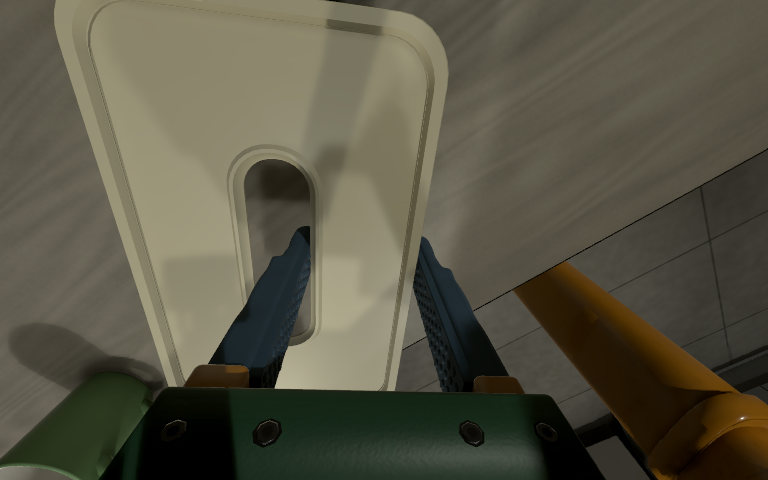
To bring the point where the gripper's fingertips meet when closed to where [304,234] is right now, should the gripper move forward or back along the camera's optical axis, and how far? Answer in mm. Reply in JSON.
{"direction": "back", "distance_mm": 19}

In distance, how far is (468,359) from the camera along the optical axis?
8.3 cm

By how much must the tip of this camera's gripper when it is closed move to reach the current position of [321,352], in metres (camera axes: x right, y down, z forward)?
(-0.023, 0.062, -0.004)

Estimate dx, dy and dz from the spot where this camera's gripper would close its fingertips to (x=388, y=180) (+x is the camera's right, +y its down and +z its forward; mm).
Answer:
(14, -28, -44)

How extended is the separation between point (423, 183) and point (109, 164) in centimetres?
12.3

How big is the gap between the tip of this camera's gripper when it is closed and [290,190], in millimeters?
118

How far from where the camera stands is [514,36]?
0.215 metres

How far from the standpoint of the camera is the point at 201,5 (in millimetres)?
93

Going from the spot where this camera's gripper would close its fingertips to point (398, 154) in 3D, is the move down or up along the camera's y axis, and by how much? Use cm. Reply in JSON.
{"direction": "up", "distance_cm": 3.8}

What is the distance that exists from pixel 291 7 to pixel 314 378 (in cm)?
17.8

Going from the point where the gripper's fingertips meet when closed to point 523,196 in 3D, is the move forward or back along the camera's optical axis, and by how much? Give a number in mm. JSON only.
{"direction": "forward", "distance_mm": 101}

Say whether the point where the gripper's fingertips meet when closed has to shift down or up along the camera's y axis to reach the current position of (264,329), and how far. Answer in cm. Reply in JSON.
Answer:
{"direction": "down", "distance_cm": 2.4}

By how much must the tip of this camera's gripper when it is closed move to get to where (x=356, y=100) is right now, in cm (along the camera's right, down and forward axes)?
(0.2, -5.6, -5.8)

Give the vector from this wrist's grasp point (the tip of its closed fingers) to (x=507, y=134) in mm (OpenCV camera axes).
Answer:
(118, -92, 76)

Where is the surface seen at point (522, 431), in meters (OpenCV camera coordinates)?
(0.027, 0.037, 0.055)

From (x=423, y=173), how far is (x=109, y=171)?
0.405 feet

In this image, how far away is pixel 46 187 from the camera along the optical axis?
23.7 centimetres

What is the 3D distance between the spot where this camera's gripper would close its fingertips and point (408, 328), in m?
0.191

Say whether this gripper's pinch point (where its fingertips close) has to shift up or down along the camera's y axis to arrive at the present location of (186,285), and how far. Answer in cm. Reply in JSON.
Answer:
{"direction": "down", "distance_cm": 2.0}

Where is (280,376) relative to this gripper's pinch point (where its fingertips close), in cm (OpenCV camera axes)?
(-4.9, 7.9, 0.3)
